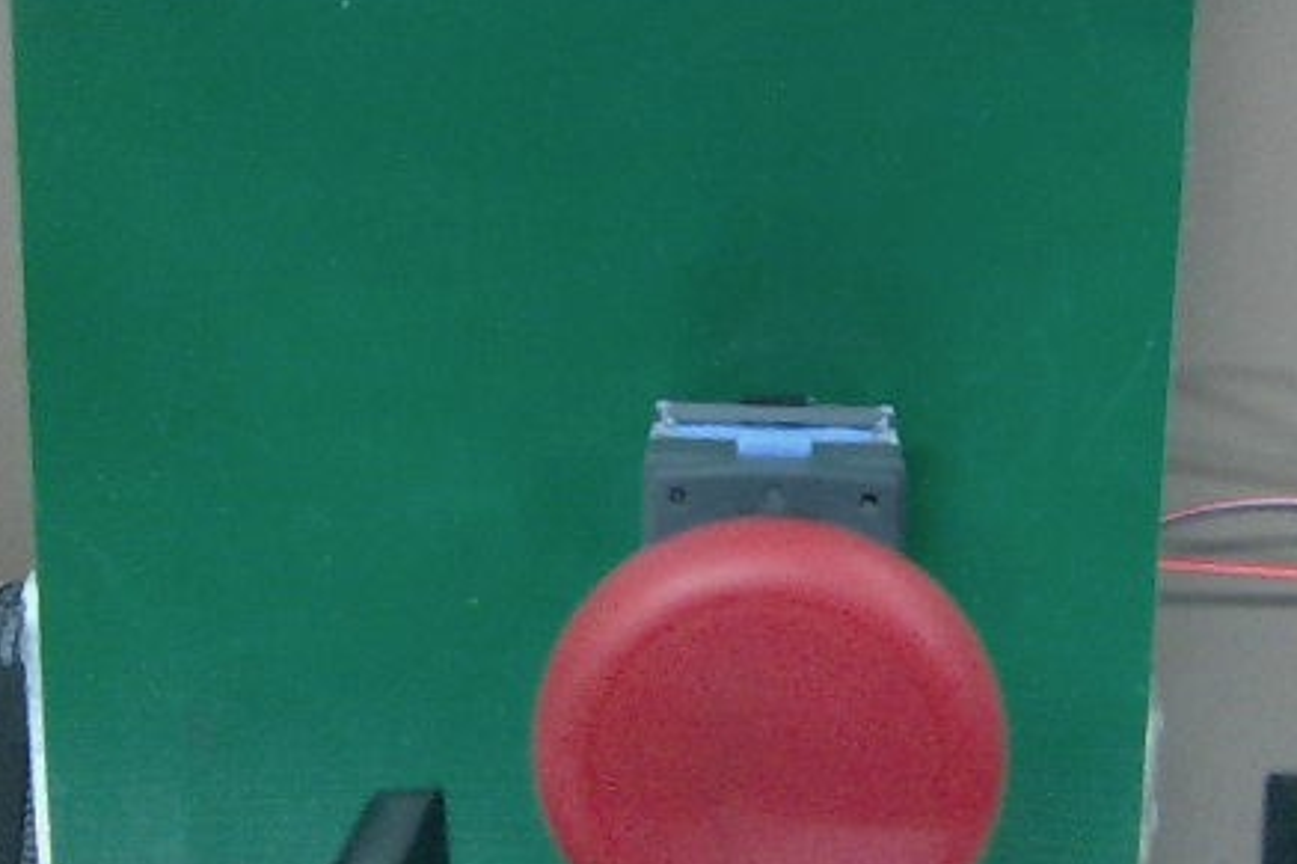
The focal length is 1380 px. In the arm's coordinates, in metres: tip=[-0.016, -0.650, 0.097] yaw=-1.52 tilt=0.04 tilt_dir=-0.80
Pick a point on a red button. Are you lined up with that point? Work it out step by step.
Red button: pixel (776, 740)
Where the gripper would land: (846, 814)
Gap right in the image ≈ -0.009 m
Gap up in the image ≈ 0.017 m
Image right, in the arm's axes = (cos(yaw), sin(yaw)) = (cos(-1.52), sin(-1.52)) = (0.051, -0.999)
Image up, in the arm's axes = (-sin(yaw), cos(yaw)) = (0.999, 0.051)
Move = gap right × image right + gap up × image up = -0.009 × (0.051, -0.999) + 0.017 × (0.999, 0.051) = (0.017, 0.010) m
Target = tip + move = (-0.016, -0.650) + (0.017, 0.010) = (0.001, -0.640) m
Length of the move = √(0.017² + 0.010²) = 0.01972 m
Lined up (within 0.02 m)? 0.01972 < 0.02, so yes
